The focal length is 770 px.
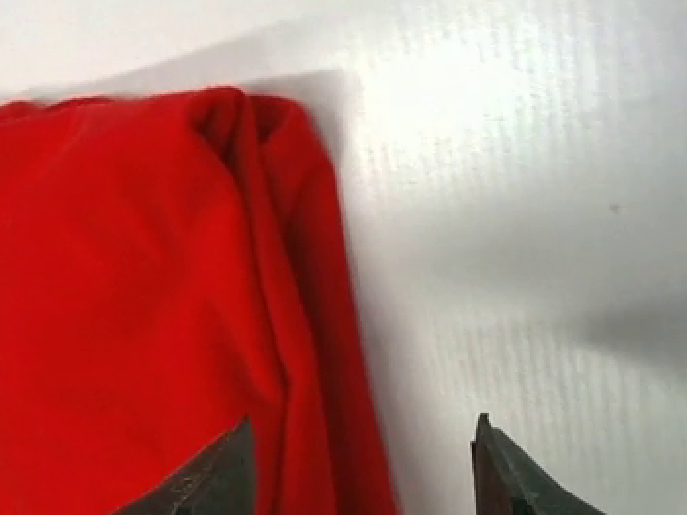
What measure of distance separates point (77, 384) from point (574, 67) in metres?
0.157

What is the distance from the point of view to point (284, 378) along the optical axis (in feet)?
0.602

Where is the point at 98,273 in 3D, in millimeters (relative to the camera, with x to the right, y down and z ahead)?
(-64, 5, 206)

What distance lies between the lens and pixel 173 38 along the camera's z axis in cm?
21.0

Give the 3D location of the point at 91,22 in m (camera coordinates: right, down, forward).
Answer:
(-0.069, -0.064, 0.224)

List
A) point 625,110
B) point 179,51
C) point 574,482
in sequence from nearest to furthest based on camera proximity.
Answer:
point 625,110, point 574,482, point 179,51

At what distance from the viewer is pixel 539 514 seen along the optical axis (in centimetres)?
9.4

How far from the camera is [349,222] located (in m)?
0.194

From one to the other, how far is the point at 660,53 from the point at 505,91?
0.105 feet

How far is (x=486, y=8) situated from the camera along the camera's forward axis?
0.539ft

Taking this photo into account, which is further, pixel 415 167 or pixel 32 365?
pixel 32 365

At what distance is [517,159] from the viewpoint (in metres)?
0.168

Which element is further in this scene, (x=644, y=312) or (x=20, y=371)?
(x=20, y=371)

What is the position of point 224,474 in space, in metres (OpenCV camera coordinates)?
(-0.019, 0.034, 0.120)

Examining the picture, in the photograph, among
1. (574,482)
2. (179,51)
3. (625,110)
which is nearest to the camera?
(625,110)

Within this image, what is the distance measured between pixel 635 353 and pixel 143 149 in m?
0.122

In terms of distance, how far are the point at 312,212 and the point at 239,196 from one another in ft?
0.060

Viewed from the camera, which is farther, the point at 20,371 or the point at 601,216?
the point at 20,371

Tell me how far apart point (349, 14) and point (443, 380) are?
0.293 ft

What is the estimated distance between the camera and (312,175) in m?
0.188

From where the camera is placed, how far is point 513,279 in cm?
17.4

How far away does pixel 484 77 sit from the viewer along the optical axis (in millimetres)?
168

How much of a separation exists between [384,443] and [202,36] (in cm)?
11.6
